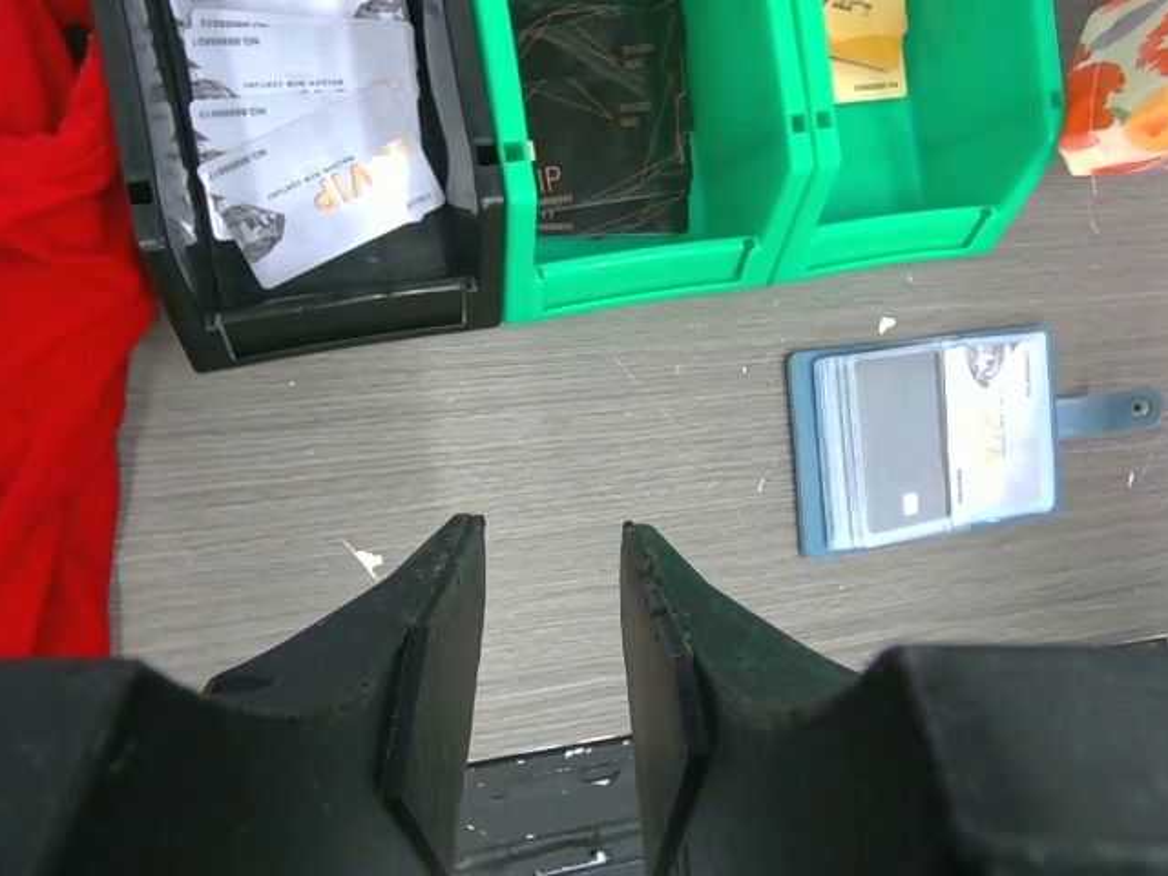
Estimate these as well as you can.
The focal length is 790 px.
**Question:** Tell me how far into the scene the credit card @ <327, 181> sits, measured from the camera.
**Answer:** 32.2 centimeters

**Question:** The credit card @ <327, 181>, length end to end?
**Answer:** 8.4 centimeters

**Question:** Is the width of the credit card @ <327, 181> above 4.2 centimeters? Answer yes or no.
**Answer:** yes

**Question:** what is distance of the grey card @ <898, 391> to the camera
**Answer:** 38.7 centimeters

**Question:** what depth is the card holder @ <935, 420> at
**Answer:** 39.3 centimeters

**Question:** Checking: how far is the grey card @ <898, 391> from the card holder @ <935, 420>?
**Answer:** 2.6 centimeters

